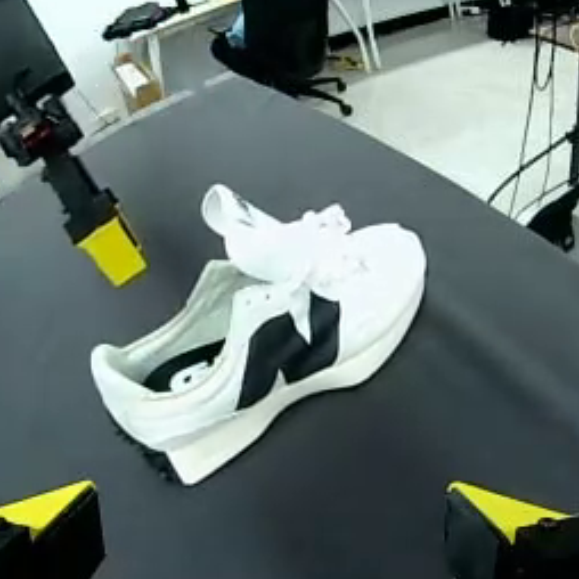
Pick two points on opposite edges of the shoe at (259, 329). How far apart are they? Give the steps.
True size: about 23.2 cm
Edges: (166, 456), (342, 218)
Size in the image = sqrt((342 - 166)^2 + (456 - 218)^2) = 296 px
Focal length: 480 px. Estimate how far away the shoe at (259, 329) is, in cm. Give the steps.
Depth = focal length * true size / size in the image = 480 * 23.2 / 296 = 37.6 cm
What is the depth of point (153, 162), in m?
0.809
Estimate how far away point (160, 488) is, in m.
0.358
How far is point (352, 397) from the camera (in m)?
0.372
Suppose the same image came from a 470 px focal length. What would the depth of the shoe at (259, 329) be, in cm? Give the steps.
Depth = focal length * true size / size in the image = 470 * 23.2 / 296 = 36.8 cm
